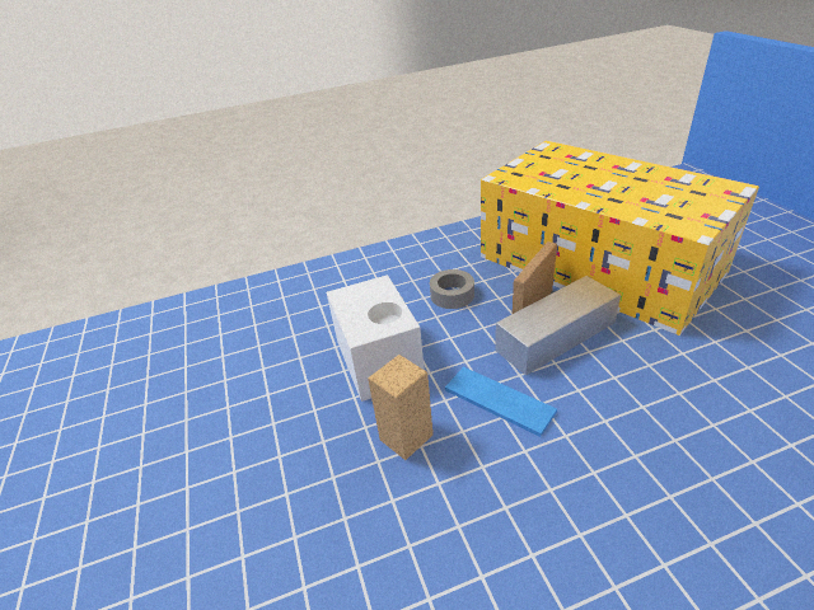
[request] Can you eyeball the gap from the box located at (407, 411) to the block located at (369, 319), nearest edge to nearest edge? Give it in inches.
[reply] 1.4
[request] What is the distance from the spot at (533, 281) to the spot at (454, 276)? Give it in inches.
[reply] 4.2
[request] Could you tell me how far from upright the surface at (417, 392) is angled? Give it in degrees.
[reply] 0
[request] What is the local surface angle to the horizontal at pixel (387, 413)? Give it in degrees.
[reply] 90
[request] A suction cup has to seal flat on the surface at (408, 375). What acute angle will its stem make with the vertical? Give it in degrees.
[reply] 1
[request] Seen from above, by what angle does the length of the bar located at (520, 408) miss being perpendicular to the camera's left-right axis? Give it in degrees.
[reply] 49
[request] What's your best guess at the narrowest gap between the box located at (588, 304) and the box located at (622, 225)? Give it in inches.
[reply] 0.4
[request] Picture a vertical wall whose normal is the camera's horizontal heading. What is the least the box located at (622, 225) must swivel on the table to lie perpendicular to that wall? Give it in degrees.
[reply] 42
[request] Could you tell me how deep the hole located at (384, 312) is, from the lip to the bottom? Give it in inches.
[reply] 0.6
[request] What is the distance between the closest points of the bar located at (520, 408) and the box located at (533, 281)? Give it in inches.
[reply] 3.0
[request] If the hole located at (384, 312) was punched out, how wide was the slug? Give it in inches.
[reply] 1.3
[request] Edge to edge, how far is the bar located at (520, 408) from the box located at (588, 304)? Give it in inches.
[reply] 1.0
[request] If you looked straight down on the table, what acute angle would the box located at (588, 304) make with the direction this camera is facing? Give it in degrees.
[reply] 61
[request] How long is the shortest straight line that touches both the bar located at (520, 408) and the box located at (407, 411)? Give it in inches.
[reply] 1.8
